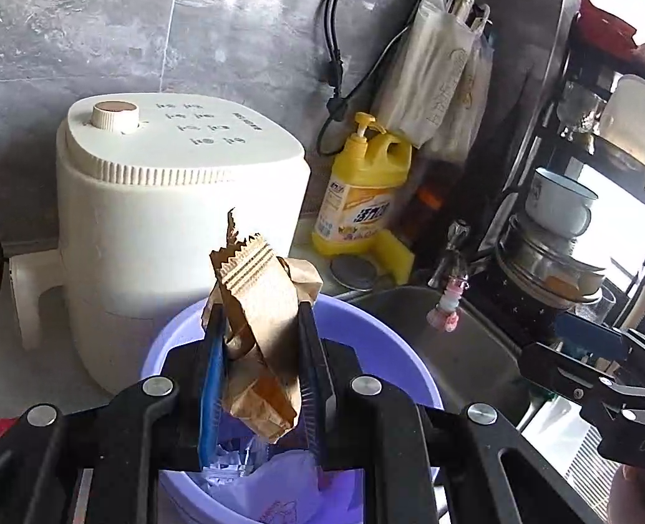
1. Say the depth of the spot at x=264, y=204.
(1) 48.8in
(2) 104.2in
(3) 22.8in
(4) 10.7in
4
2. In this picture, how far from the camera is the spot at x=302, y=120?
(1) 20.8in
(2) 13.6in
1
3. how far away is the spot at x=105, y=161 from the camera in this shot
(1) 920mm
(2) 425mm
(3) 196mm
3
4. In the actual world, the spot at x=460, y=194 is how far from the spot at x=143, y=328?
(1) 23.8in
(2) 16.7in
1
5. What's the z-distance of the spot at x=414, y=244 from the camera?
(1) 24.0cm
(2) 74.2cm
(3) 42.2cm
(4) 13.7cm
2
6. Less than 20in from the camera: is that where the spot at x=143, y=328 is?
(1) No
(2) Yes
2
